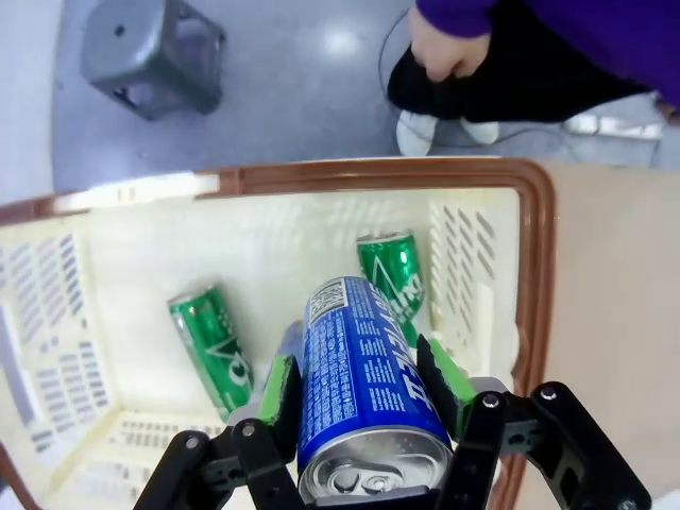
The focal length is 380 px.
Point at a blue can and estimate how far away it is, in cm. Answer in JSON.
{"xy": [360, 394], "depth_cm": 11.4}
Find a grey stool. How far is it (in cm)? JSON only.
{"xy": [154, 54], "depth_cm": 76.2}
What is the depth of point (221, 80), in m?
1.172
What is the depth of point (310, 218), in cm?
35.3
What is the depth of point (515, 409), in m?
0.103
